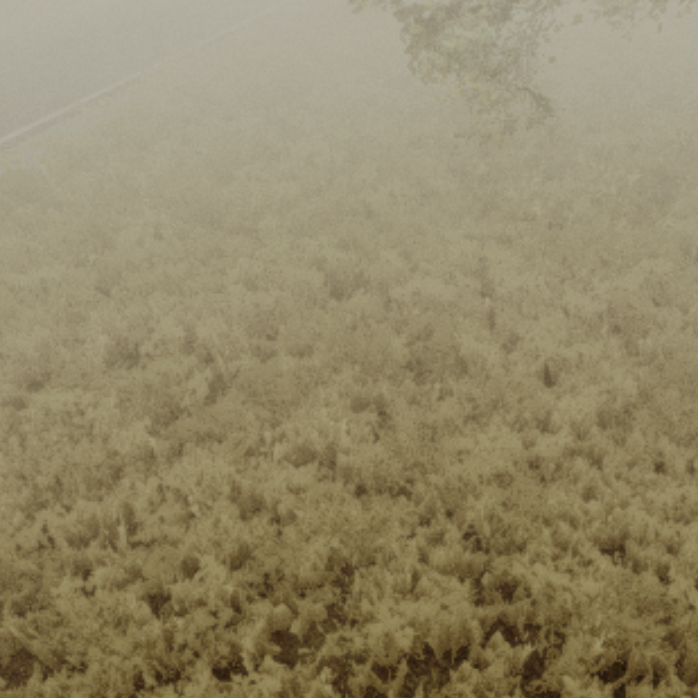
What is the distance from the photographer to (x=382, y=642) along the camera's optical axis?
5408mm

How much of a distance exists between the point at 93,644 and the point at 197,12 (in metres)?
25.8

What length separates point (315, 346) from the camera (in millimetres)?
8312

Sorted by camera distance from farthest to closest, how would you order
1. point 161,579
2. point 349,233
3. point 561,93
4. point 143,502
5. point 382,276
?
point 561,93 > point 349,233 > point 382,276 > point 143,502 > point 161,579

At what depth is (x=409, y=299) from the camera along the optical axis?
9054mm

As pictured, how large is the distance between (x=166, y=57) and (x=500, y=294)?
16184 millimetres

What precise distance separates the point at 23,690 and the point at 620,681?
14.1 ft

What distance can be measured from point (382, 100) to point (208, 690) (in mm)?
13613

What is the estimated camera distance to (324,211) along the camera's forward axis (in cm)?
1096

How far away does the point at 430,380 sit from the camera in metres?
8.26

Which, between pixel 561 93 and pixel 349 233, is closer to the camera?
pixel 349 233

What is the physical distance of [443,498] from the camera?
6.75 meters

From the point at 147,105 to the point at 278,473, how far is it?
532 inches

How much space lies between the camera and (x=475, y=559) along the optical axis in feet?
19.8

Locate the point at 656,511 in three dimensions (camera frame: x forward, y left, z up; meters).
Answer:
(6.21, -2.70, -1.40)

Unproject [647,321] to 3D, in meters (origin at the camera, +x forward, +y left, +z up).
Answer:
(8.58, -3.67, 0.35)

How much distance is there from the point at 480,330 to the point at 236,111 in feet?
33.7

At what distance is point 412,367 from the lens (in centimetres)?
866

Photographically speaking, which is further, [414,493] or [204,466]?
[414,493]

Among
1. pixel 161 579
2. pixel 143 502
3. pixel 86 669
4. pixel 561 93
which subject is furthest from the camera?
pixel 561 93

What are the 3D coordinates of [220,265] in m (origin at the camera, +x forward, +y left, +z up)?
(10.70, 1.84, 1.26)

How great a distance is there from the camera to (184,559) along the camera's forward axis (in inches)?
250

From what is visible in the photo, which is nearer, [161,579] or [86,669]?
[86,669]
